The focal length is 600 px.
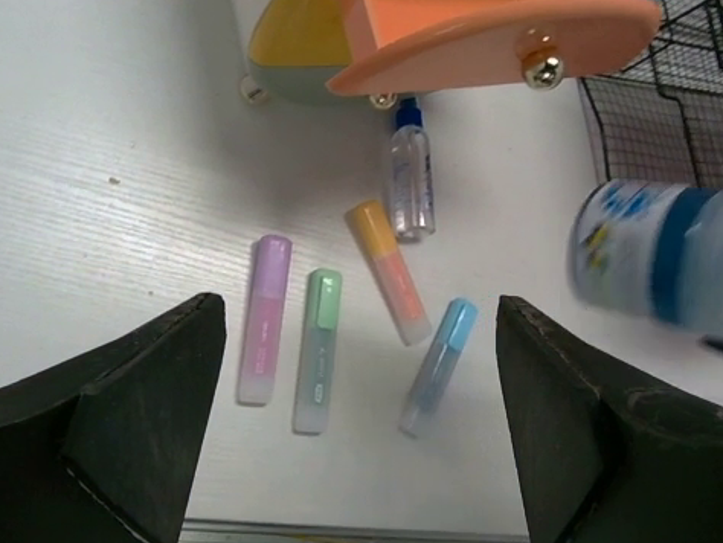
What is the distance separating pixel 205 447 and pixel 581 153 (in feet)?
1.49

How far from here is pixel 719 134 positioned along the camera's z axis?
0.71 m

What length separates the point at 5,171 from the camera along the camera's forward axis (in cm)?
38.1

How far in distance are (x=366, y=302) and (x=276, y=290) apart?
0.256 feet

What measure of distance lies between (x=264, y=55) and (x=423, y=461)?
0.32 metres

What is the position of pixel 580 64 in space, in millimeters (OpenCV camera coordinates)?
(126, -119, 335)

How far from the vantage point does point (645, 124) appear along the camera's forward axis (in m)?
0.66

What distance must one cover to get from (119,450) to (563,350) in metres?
0.07

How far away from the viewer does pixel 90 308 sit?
39.1cm

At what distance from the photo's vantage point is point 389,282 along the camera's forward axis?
0.47 meters

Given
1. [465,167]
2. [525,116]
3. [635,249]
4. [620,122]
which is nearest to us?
[635,249]

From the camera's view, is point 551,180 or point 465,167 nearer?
point 465,167

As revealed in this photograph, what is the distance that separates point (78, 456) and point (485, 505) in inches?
18.26

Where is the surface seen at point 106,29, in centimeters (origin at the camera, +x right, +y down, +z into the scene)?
(-18.2, -17.2, 42.1)

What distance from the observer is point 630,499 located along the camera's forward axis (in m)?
0.07

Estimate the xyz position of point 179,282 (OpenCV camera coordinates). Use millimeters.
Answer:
(-125, 8, 417)

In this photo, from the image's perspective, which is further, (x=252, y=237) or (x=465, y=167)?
(x=465, y=167)

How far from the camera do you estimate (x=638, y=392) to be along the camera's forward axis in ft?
0.28

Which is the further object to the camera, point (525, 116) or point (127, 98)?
point (525, 116)

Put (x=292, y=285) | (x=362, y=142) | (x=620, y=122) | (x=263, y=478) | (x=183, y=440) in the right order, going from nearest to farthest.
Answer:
(x=183, y=440) → (x=263, y=478) → (x=292, y=285) → (x=362, y=142) → (x=620, y=122)

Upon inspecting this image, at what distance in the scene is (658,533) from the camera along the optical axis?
63 millimetres

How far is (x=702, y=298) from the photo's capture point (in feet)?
0.79

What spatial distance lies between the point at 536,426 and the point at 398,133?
40.9cm
